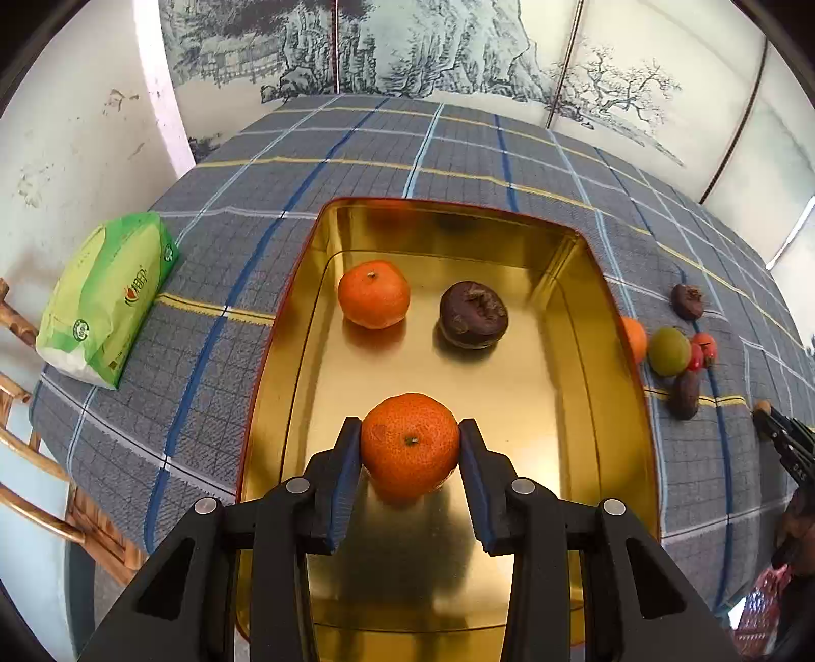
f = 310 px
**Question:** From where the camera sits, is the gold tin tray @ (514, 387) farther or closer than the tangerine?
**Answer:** Farther.

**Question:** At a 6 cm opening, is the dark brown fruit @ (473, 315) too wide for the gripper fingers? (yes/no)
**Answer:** No.

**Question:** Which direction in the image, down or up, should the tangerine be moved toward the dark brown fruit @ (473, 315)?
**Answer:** Up.

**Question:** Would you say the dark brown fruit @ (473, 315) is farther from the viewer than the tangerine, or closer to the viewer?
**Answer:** Farther.

